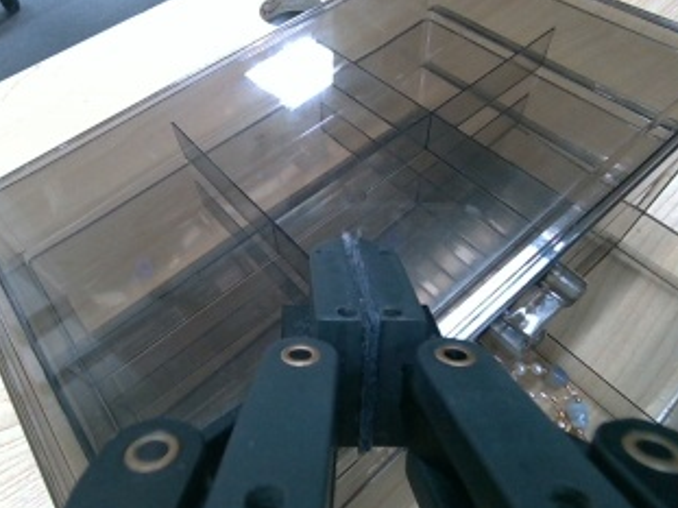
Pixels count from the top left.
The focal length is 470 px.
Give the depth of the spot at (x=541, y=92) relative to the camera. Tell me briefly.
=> The spot at (x=541, y=92) sits about 8.5 inches away.
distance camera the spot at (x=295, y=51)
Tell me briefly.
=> It's about 7.6 inches away.
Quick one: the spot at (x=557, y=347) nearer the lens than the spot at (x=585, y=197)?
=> No
